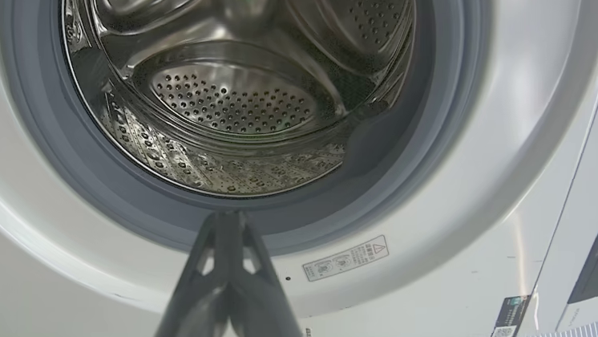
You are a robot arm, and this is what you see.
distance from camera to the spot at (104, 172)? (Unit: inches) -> 13.2 inches
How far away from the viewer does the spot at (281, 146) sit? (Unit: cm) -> 76.0 centimeters
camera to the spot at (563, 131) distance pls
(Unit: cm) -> 30.2 centimeters
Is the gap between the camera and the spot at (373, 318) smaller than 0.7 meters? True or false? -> true
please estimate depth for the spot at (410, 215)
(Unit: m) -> 0.355 meters
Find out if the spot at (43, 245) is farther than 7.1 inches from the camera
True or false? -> true
